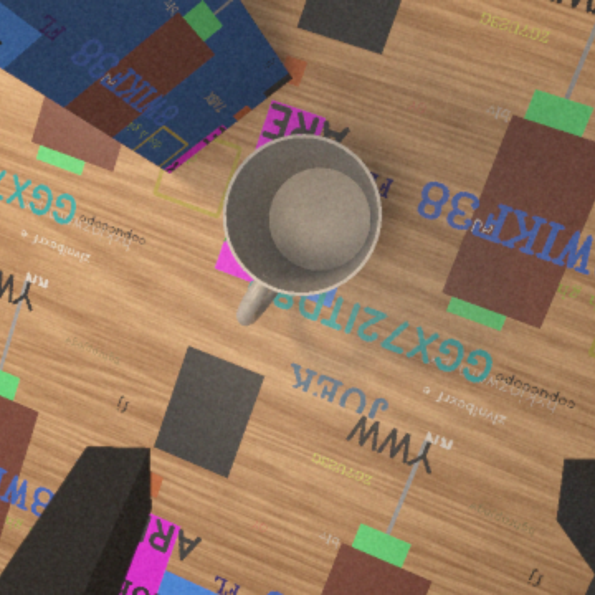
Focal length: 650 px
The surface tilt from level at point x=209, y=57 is 76°.
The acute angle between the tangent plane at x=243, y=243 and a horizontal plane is 85°.
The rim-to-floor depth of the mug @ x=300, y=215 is 82 mm.
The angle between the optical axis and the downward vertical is 10°.
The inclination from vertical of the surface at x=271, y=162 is 5°.
